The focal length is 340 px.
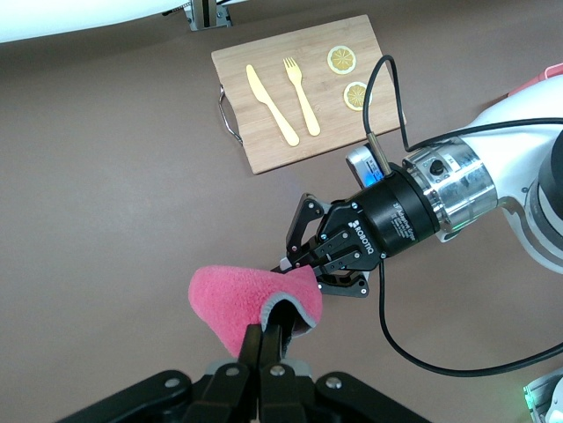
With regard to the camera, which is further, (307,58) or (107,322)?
(307,58)

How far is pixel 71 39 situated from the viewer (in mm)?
597

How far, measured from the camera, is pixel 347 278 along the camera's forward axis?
370 mm

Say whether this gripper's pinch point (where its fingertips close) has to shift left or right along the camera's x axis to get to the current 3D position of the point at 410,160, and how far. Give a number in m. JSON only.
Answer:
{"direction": "right", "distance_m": 0.139}

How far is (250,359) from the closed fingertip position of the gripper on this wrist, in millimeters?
36

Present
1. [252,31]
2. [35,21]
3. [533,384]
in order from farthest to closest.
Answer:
[533,384]
[252,31]
[35,21]

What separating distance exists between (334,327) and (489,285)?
358 millimetres

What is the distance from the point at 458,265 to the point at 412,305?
13.5 cm

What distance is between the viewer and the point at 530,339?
739 mm

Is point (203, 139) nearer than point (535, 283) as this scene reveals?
Yes

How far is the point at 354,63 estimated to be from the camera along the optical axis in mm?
689

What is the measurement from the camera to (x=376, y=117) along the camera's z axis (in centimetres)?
69.5

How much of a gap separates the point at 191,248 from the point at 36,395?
13.37 inches

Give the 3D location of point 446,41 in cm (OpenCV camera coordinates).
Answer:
(35.7, -38.1, 74.3)

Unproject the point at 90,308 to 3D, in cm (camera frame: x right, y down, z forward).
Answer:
(-33.2, 16.0, 57.8)

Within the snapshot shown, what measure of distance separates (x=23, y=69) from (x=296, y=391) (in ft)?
2.37

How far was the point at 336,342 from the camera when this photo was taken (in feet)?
2.15

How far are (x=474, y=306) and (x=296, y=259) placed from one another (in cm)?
54.7

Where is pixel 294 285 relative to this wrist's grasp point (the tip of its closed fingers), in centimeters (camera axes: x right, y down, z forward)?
(1.6, -2.6, 1.3)

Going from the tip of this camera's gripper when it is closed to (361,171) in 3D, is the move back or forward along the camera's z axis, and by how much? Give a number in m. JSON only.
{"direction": "forward", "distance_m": 0.186}

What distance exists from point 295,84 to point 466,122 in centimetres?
39.0

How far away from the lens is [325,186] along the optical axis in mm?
671

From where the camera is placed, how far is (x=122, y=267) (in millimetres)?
592

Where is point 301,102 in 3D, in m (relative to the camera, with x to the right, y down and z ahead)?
(0.033, -0.217, 0.659)

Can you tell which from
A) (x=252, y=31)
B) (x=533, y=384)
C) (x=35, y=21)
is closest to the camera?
(x=35, y=21)

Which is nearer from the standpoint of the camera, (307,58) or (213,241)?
(213,241)

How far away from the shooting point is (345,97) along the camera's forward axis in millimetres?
680
